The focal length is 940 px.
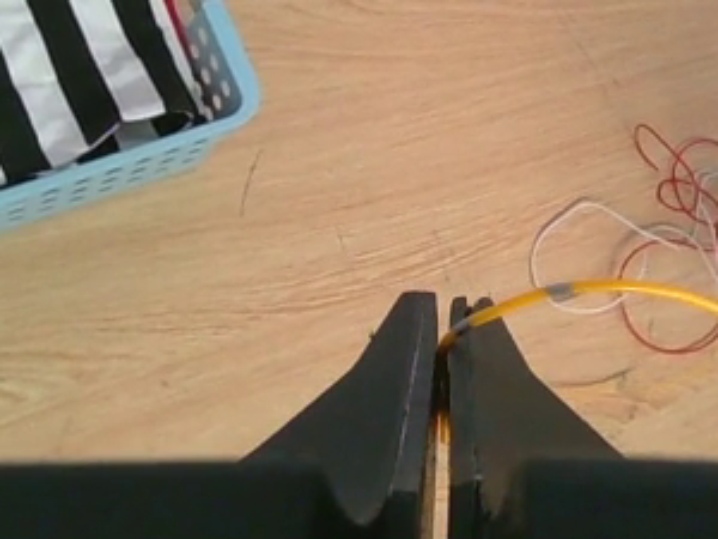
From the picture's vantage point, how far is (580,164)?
60.9cm

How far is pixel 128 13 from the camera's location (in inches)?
18.35

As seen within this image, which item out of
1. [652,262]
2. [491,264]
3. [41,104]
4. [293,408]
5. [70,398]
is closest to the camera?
[41,104]

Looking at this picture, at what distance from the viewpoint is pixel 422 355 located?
0.112 metres

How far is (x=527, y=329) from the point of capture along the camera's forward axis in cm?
56.5

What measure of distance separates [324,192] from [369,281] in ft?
0.187

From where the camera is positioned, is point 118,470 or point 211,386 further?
point 211,386

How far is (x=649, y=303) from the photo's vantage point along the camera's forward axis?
23.62 inches

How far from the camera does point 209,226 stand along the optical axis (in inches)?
20.24

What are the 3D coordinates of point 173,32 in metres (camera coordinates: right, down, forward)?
(-0.092, -0.119, 0.472)

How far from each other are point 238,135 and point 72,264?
0.115m

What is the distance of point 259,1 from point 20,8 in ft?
0.497

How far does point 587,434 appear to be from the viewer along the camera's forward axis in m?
0.089

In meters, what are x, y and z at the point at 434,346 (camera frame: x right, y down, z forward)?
(0.009, 0.009, 0.117)

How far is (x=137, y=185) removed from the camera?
1.639ft

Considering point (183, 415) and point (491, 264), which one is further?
point (491, 264)

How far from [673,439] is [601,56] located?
0.865ft
